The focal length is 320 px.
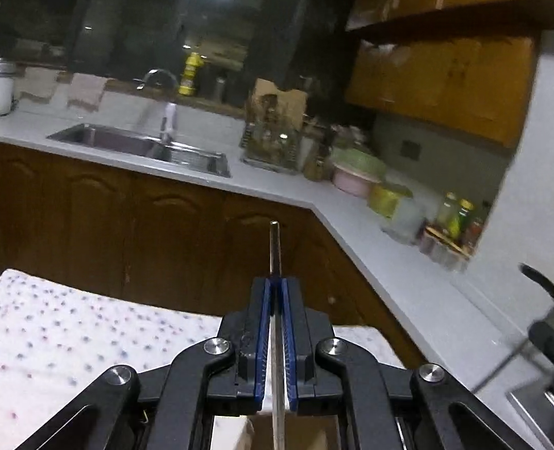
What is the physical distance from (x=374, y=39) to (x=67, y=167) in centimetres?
163.2

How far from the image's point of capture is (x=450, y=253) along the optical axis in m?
0.967

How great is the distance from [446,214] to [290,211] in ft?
2.087

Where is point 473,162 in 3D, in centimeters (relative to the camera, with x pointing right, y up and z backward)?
(82.4, 24.7, -113.3)

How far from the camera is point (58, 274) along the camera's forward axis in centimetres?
116.8

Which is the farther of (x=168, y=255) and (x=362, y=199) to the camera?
(x=362, y=199)

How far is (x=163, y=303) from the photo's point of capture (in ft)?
4.383

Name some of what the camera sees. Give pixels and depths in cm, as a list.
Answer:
- dotted cloth (29,340): 33.6 cm

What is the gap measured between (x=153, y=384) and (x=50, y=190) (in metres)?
1.293

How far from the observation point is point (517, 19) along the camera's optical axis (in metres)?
0.600

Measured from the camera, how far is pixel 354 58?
5.759ft

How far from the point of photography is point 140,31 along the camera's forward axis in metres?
1.433

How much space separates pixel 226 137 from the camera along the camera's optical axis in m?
1.611

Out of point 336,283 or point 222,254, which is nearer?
point 336,283

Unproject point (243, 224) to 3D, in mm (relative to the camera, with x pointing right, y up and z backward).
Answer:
(-132, 1, -1262)

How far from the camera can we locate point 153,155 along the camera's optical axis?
1.268 m

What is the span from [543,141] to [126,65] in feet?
6.329

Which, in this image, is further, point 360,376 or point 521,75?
point 521,75
